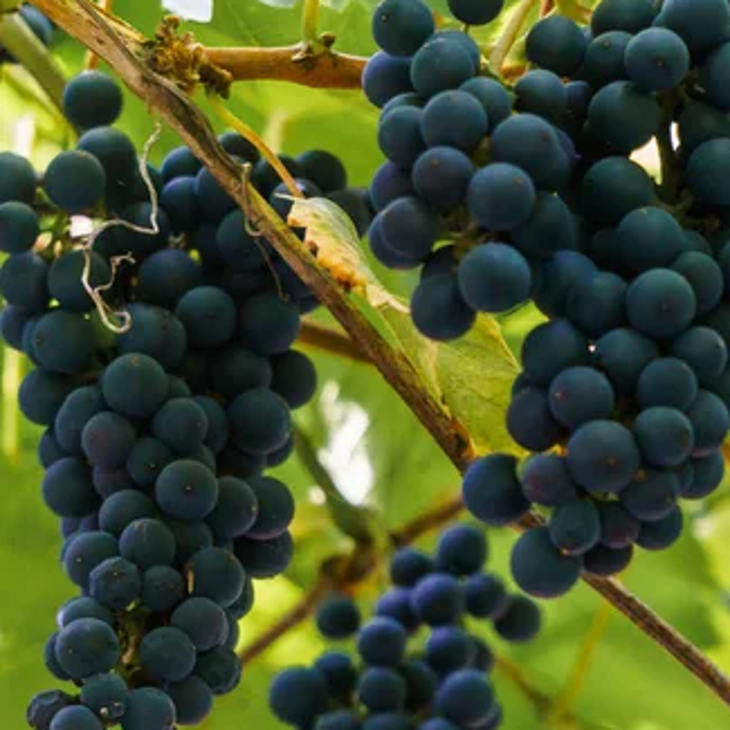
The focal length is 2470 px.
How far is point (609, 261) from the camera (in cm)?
58.3
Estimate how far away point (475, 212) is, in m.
0.562
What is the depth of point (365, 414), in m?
1.013
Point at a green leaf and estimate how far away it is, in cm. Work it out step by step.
Location: (389, 315)
Opposite edges: (295, 203), (515, 450)
Apparent span = sqrt((515 - 295)**2 + (450 - 203)**2) = 331 px
Real span ~ 8.8 cm
Depth = focal length * real span / apparent span = 2470 * 8.8 / 331 = 65.7 cm
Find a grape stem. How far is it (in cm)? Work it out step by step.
Location: (254, 142)
Opposite edges: (210, 95), (302, 198)
Apparent span = sqrt((302 - 210)**2 + (198 - 95)**2) = 138 px
Real span ~ 3.7 cm
Depth = focal length * real span / apparent span = 2470 * 3.7 / 138 = 66.2 cm
